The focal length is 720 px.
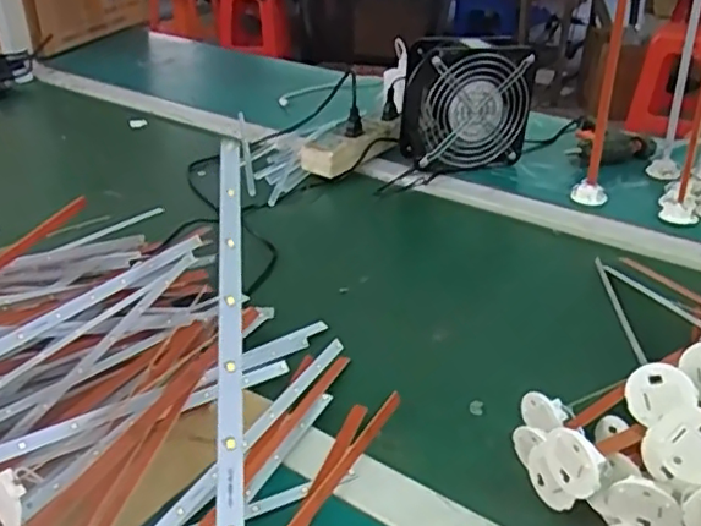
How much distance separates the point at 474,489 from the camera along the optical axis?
0.475 m

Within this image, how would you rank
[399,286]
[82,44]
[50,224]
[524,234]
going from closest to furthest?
[50,224] → [399,286] → [524,234] → [82,44]

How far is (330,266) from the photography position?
0.727 m

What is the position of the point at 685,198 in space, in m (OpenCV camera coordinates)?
(0.375, -0.072, 0.805)

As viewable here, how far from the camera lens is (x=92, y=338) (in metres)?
0.518

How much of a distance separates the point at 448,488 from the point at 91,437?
236 mm

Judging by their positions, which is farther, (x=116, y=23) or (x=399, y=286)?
(x=116, y=23)

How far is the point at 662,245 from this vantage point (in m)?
0.764

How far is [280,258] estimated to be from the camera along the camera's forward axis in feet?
2.407

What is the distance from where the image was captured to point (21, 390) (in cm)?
47.8

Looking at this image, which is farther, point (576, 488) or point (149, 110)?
point (149, 110)

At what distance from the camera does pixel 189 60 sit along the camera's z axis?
1512 millimetres

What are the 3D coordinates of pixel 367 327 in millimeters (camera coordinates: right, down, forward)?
(15, 56, 627)

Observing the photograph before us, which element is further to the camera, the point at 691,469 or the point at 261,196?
the point at 261,196

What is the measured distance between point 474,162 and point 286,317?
1.344 ft

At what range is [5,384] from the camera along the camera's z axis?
18.41 inches

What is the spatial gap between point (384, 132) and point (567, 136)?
29.1 cm

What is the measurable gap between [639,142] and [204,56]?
3.059 ft

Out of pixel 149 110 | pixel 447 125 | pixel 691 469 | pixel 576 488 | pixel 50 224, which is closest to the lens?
pixel 691 469

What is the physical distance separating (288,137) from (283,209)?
0.737ft

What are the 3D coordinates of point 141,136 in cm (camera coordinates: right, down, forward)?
(-33.1, -20.1, 113.9)

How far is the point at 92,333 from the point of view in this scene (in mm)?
517

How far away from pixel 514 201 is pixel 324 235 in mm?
238
